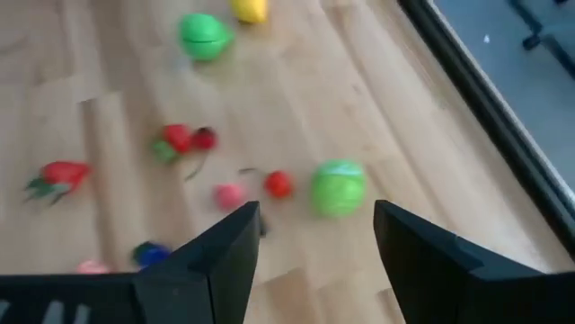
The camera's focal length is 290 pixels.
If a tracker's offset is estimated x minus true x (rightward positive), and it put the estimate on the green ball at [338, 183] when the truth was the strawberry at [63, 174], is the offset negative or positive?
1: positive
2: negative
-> 1
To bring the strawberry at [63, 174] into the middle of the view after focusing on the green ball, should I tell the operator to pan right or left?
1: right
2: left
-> 2
